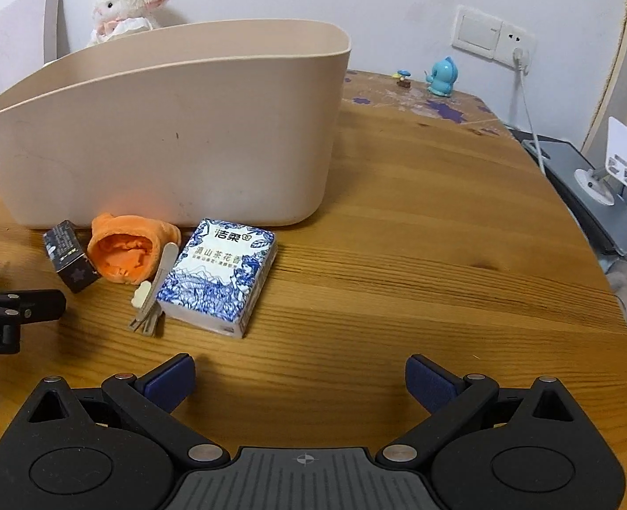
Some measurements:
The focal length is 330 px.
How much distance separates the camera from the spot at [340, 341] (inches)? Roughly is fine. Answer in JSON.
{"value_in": 7}
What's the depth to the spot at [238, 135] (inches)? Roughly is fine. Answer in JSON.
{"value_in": 6}
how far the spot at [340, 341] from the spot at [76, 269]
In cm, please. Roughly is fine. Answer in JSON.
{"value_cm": 17}
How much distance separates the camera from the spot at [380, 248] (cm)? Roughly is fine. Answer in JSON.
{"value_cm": 22}
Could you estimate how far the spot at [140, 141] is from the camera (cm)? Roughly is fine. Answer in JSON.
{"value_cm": 15}
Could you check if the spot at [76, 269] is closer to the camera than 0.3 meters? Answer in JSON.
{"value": true}
